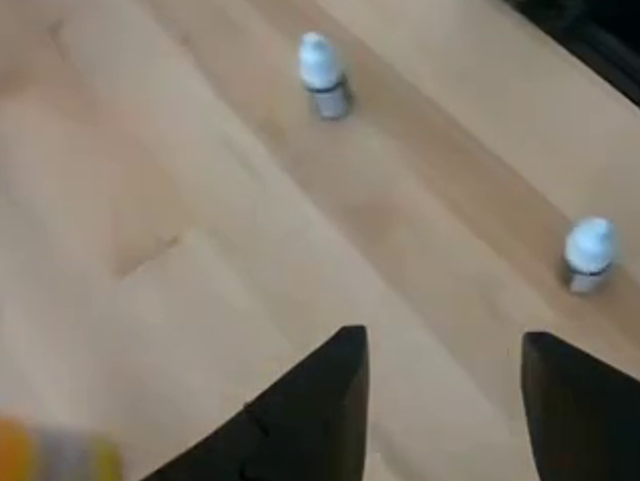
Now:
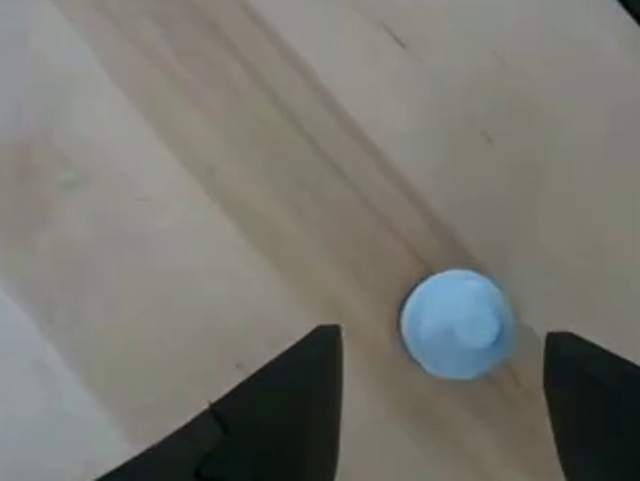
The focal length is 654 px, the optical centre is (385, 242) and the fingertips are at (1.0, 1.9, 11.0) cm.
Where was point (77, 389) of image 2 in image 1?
[407, 309]
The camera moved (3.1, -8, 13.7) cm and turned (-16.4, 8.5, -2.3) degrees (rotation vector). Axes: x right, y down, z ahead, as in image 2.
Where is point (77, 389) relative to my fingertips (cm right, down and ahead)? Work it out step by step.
Same point in image 1: (407, 309)
Lens distortion: small
With the camera's turn undone = (407, 309) rotated by (16.4, -8.5, 2.3) degrees = (310, 119)
Disparity in y = 119 − 389 = -270 px
Pixels from centre = 119 − 242 = -123 px
Depth = (focal length × move down − pixels from centre × move ahead) / disparity = (654 × (-8) − (-123) × 13.7) / (-270) = (-5232 − (-1685.1)) / (-270) = -3546.9 / (-270) = 13.1 cm
Right of the camera = (x − centre x) × depth / focal length = (77 − 385) × 13.1 / 654 = -6.2 cm
Down from the camera = (y − centre y) × depth / focal length = (389 − 242) × 13.1 / 654 = 2.9 cm
From the fingertips = (right, down, depth) − fingertips = (-6.2, 2.9, 13.1) − (1.0, 1.9, 11.0) = (-7.2, 1.0, 2.1) cm
Between the fingers? no
